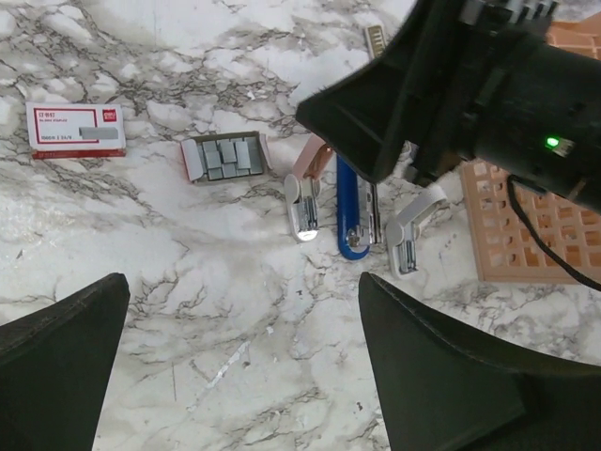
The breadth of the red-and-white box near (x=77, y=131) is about 1.6 inches.
